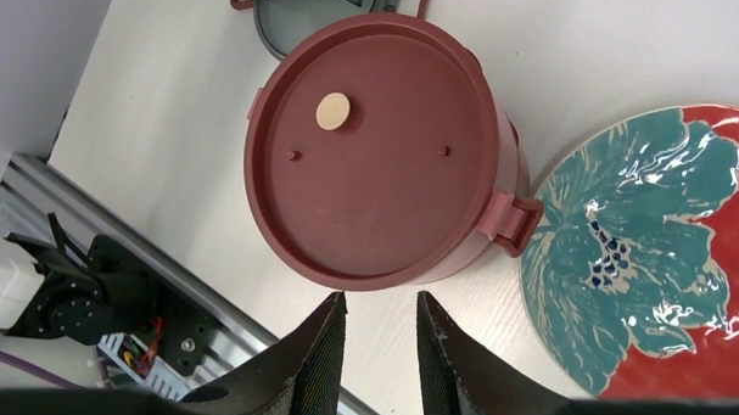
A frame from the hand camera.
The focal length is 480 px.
With respect to the fingers, the red plate at x=658, y=242 is located on the right.
Moving straight along its axis, the tool tip reaches the level of the red plate at x=658, y=242 after 4.9 inches.
